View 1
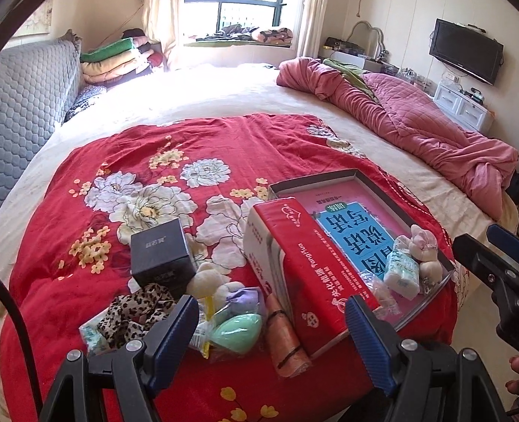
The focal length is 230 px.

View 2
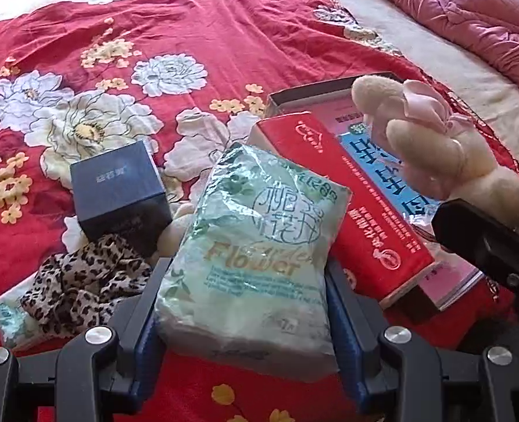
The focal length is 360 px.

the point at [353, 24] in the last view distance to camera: 25.7 in.
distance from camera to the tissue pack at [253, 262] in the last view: 3.9 in.
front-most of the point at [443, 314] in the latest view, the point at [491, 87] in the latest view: The point at [443, 314] in the latest view.
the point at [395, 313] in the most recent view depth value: 11.8 in.
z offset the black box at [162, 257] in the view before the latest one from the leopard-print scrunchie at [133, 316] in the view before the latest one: 1.6 in.
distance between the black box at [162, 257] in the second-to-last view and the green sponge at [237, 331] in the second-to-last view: 4.7 in.
